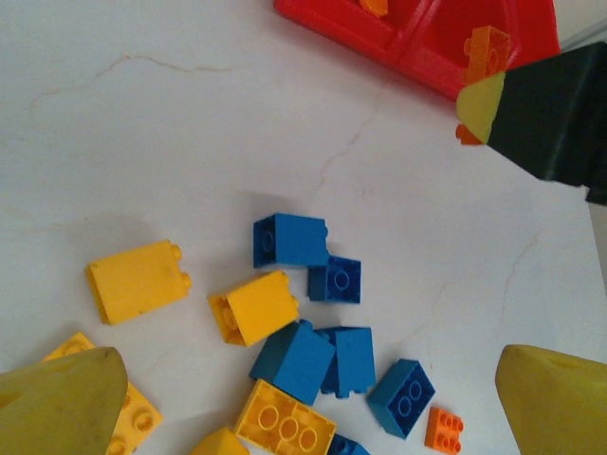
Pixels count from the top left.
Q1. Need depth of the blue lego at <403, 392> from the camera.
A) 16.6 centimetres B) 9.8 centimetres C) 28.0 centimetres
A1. C) 28.0 centimetres

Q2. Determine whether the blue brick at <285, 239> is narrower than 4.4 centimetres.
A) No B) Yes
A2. B) Yes

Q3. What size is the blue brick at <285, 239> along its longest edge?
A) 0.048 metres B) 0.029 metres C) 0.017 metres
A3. A) 0.048 metres

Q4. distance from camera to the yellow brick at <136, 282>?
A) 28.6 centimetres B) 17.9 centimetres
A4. B) 17.9 centimetres

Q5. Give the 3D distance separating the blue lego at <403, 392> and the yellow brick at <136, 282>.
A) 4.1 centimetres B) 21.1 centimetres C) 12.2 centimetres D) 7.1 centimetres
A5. B) 21.1 centimetres

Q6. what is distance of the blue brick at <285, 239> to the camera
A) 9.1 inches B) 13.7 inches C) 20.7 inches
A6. A) 9.1 inches

